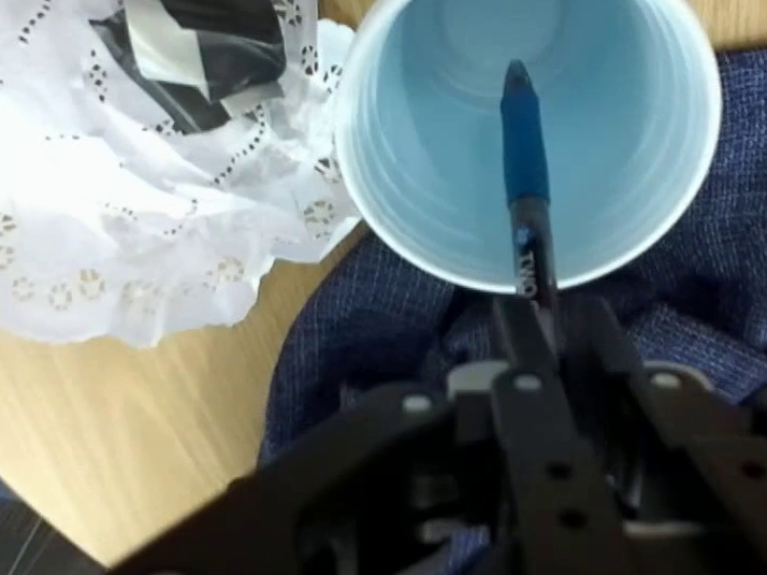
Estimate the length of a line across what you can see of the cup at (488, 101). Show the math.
Physical size ≈ 9.4 cm
Endpoints: (345, 66), (710, 157)
Apparent size = √((710 − 345)² + (157 − 66)²) = 376 px
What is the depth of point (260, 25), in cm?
26.7
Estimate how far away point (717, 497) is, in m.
0.093
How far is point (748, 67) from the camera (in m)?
0.313
